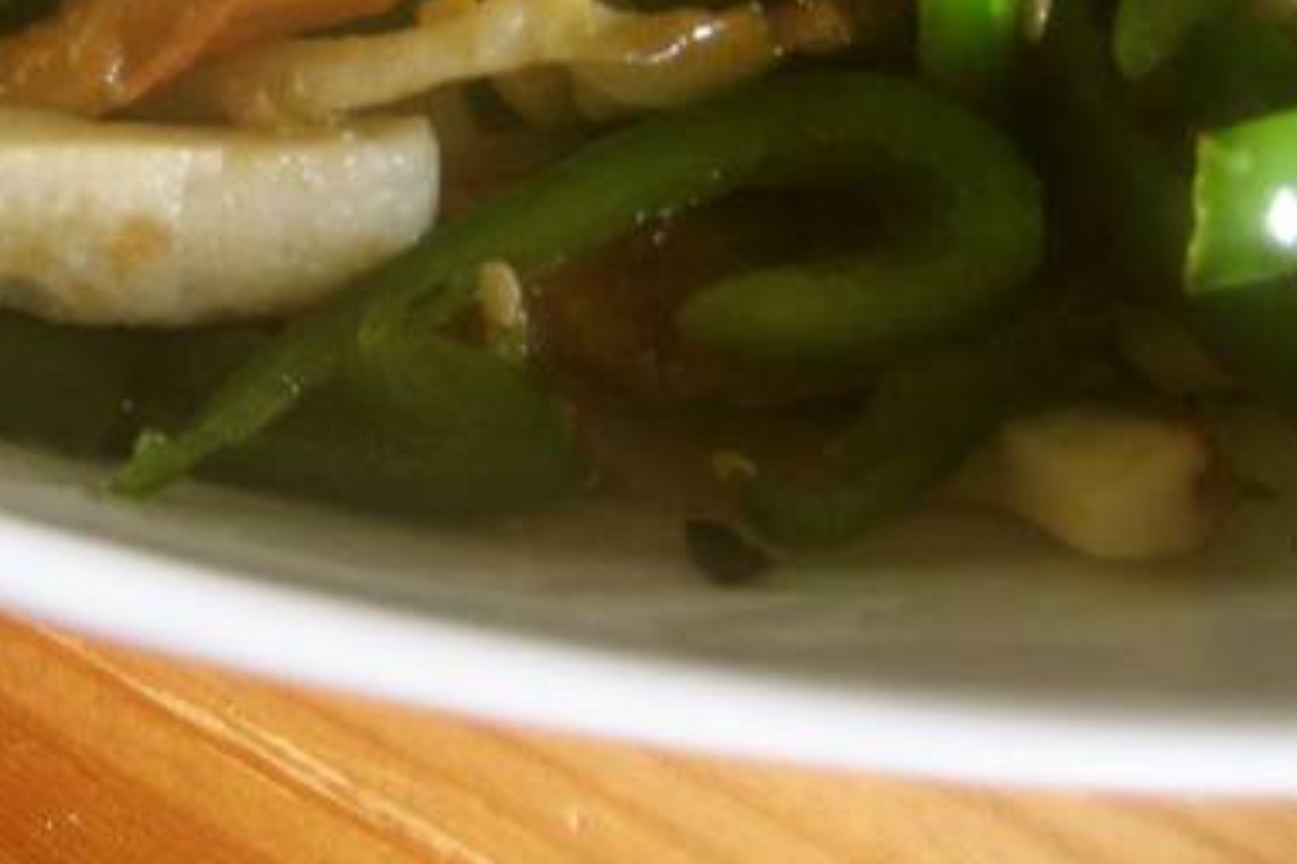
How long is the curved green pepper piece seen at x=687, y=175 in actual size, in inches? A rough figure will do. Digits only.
2

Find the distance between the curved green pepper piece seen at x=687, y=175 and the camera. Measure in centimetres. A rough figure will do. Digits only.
22

